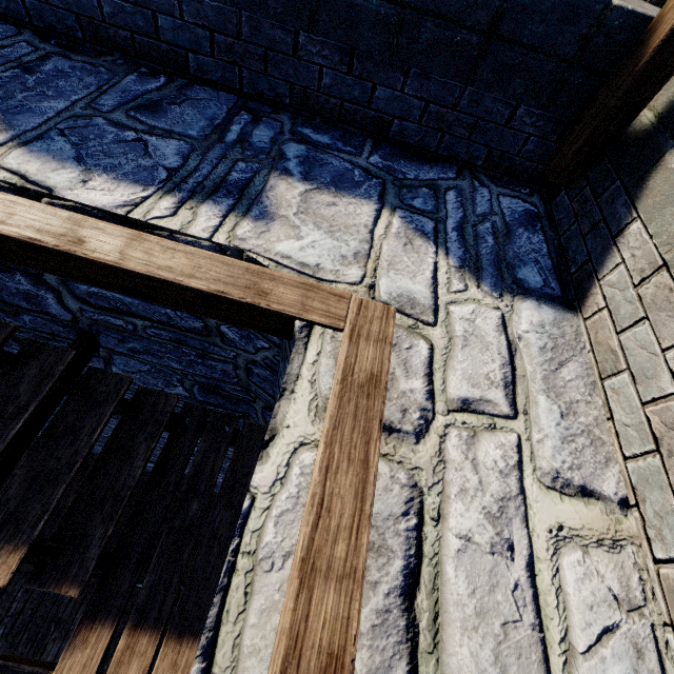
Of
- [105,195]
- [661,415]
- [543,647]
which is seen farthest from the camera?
[105,195]

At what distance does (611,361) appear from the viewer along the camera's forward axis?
1.64 meters

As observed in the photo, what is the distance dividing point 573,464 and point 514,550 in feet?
1.58

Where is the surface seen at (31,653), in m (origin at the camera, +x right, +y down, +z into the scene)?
(-4.37, 4.52, 4.82)

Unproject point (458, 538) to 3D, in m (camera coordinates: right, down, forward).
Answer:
(0.42, 0.70, 1.17)

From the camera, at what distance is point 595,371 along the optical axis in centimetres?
171

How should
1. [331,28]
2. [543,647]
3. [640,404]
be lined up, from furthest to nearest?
1. [331,28]
2. [640,404]
3. [543,647]

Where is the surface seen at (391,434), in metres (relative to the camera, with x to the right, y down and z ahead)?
(0.21, 0.38, 1.32)

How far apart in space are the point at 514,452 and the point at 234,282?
140cm

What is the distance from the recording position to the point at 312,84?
2334mm

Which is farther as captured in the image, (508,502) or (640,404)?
(640,404)

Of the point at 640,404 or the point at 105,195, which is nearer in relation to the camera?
the point at 640,404

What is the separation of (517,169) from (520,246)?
77cm

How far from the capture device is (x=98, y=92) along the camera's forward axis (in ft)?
7.09

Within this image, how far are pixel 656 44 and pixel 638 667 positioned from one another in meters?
2.44

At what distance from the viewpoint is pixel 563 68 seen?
2.02m

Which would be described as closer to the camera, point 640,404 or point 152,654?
point 640,404

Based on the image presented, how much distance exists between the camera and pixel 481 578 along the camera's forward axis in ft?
3.67

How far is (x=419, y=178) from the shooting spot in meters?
2.38

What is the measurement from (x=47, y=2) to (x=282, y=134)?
69.0 inches

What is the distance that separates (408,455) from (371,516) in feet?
0.90

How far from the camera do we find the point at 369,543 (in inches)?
42.6

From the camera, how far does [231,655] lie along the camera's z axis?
35.4 inches
